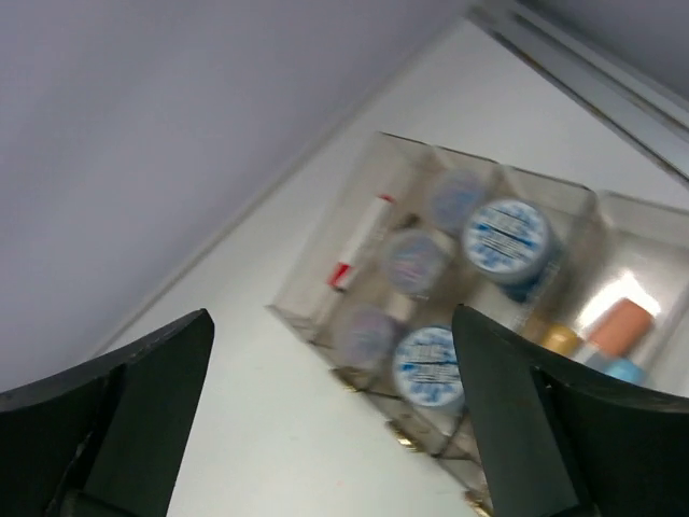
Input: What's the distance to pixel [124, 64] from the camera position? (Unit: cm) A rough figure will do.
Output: 48 cm
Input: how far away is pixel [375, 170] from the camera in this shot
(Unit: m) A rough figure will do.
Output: 0.48 m
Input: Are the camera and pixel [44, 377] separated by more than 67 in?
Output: No
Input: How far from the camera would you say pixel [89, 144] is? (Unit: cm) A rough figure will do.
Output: 54 cm
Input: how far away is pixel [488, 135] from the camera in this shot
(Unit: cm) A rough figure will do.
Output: 44 cm
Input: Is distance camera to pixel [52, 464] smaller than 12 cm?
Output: Yes
